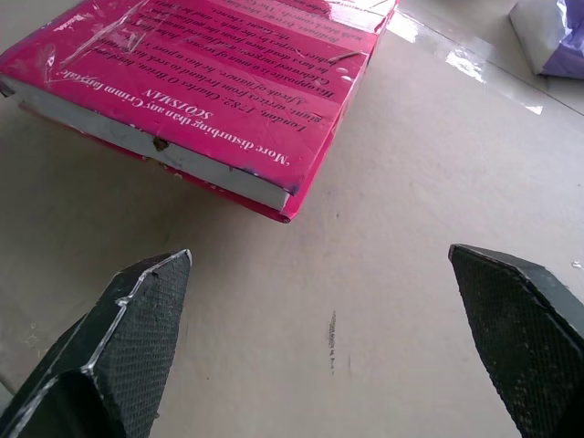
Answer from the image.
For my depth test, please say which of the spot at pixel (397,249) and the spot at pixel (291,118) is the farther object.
the spot at pixel (397,249)

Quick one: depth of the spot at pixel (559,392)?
0.061 metres

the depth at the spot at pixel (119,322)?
0.063 metres

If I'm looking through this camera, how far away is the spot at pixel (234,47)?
0.162 metres

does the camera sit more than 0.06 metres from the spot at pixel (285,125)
yes

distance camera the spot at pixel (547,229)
0.208 metres

